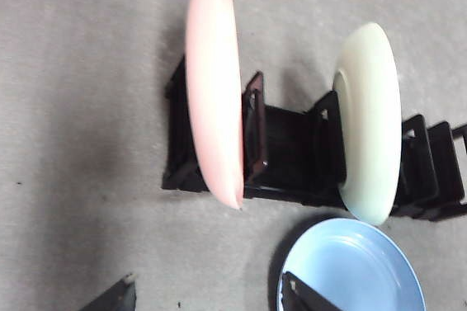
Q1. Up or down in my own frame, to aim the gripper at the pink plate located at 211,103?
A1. Up

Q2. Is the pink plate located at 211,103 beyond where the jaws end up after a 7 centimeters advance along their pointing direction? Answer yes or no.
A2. Yes

